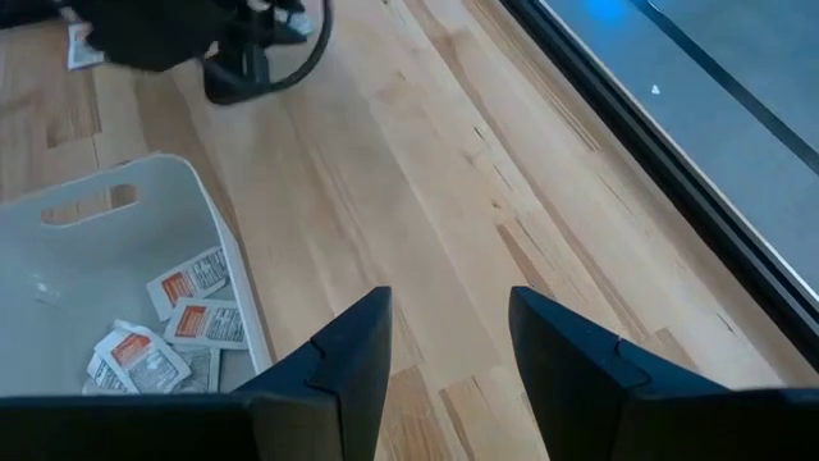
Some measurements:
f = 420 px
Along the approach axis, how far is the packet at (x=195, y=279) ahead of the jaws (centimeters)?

16.3cm

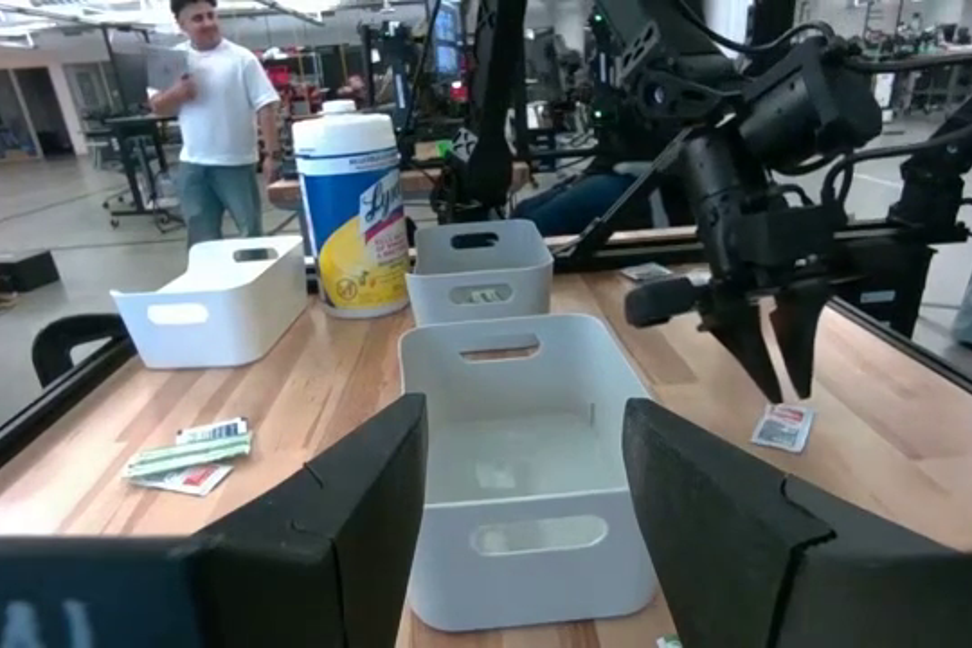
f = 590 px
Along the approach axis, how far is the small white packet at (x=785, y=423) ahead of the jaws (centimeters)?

27.5cm

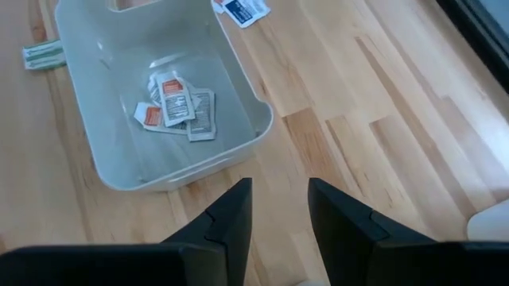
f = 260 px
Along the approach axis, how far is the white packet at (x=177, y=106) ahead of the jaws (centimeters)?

18.0cm

